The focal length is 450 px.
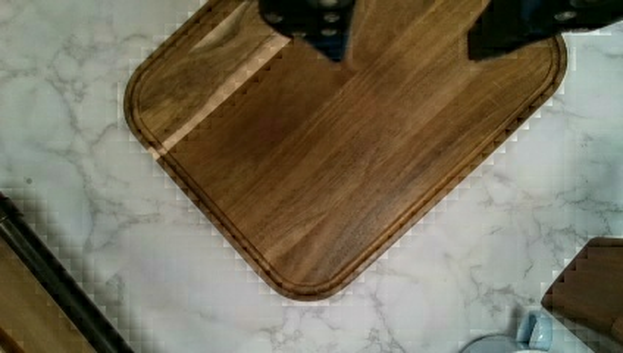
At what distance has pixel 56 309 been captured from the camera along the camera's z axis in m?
0.42

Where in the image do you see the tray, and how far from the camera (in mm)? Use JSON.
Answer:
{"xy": [331, 169], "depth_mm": 458}

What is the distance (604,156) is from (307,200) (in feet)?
0.99

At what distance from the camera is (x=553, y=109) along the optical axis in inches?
18.28

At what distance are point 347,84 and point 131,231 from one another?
27.0 centimetres

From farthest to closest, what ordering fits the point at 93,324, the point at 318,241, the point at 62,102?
1. the point at 62,102
2. the point at 318,241
3. the point at 93,324

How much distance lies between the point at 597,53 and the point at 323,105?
0.941 feet

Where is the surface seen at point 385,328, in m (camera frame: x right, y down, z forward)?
(0.067, 0.156, 0.452)

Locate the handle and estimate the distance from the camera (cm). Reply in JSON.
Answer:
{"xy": [50, 283], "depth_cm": 38.0}

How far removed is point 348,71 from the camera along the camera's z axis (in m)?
0.47

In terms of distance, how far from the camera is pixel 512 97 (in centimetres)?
46.0

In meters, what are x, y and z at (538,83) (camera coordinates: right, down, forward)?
(0.223, -0.090, 0.462)

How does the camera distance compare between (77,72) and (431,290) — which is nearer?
(431,290)

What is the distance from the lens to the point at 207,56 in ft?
1.57

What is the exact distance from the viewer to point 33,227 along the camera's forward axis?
47.6 cm

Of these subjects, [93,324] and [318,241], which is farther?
[318,241]

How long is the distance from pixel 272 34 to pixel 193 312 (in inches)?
11.72

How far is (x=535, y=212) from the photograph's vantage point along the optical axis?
0.46 meters

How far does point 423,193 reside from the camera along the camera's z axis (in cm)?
45.3
